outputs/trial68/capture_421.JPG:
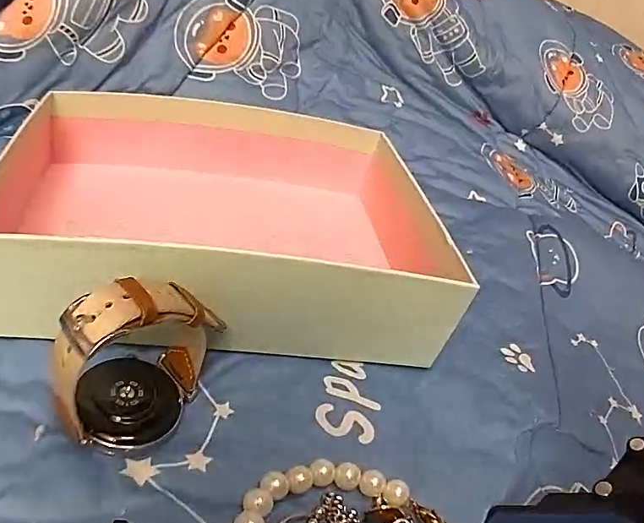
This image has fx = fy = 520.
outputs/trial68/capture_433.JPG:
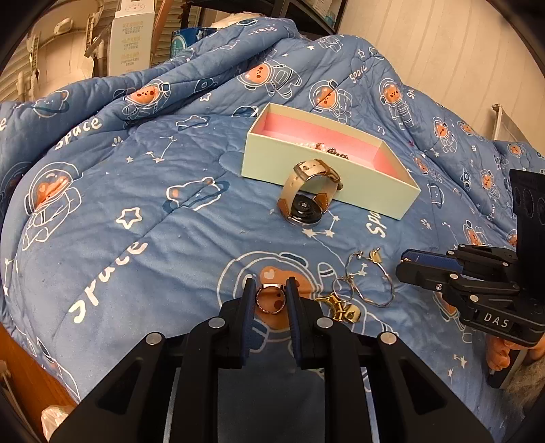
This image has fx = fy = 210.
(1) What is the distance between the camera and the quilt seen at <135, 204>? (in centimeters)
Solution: 14.6 centimeters.
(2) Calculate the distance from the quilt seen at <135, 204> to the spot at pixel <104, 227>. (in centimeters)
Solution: 3.4 centimeters.
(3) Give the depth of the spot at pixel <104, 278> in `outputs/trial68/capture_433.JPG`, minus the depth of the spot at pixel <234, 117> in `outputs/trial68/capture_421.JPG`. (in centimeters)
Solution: -19.7 centimeters.
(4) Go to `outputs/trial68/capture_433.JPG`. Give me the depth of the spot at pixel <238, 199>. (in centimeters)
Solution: 18.4 centimeters.
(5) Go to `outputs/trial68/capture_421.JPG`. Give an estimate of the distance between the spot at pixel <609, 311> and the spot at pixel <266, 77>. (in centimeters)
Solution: 30.6 centimeters.
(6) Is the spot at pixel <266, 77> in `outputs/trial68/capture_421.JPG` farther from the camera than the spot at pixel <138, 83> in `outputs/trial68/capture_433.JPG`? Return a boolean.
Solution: True
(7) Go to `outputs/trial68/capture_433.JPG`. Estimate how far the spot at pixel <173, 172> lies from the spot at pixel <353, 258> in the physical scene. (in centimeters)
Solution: 18.4 centimeters.
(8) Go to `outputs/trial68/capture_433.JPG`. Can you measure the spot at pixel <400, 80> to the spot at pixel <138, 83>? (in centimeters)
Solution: 59.4 centimeters.
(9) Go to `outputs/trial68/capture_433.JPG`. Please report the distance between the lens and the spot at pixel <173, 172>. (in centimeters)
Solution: 18.4 centimeters.
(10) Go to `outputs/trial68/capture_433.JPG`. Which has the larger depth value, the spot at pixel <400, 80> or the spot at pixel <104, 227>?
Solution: The spot at pixel <400, 80>.
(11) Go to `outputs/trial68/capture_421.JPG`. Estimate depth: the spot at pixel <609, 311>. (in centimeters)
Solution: 33.9 centimeters.
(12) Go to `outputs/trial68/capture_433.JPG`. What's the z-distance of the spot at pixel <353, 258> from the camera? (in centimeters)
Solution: 16.7 centimeters.
